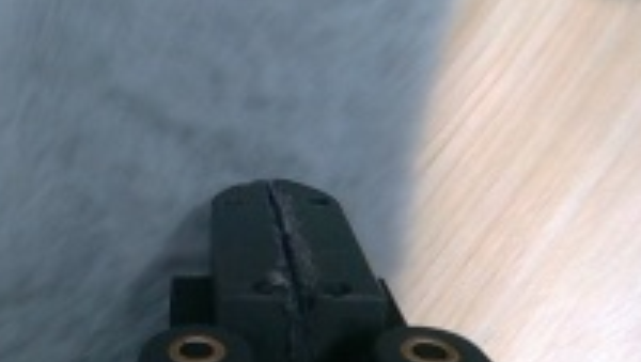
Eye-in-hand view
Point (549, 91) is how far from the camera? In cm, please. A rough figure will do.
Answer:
15 cm.
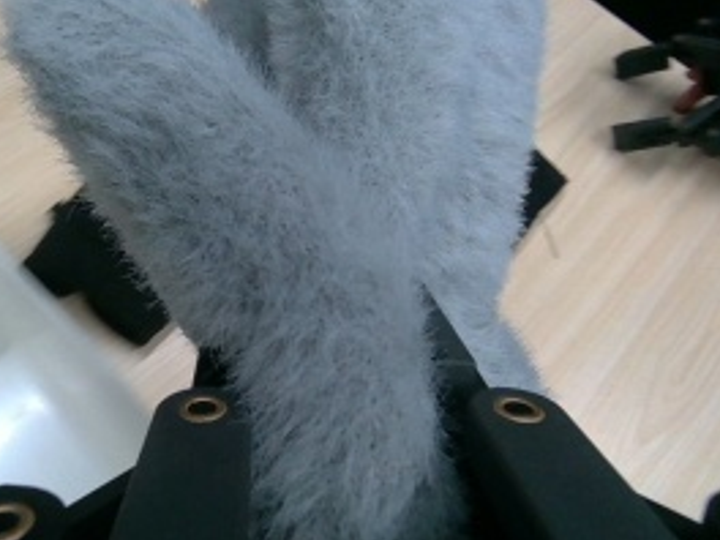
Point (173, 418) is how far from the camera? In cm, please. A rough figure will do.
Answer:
7 cm.
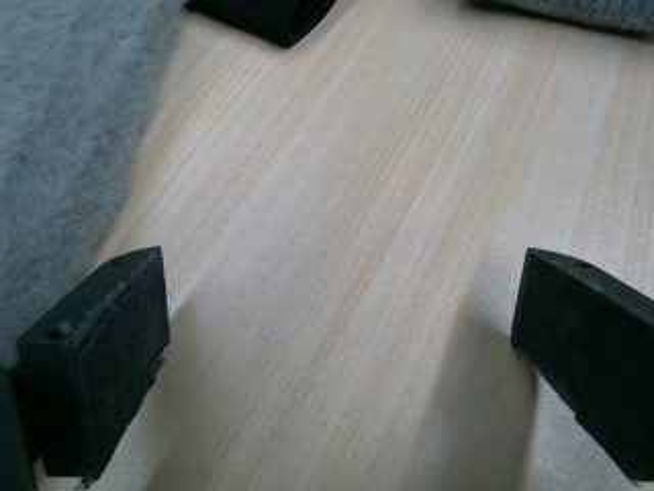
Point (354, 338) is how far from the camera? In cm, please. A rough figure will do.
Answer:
10 cm.
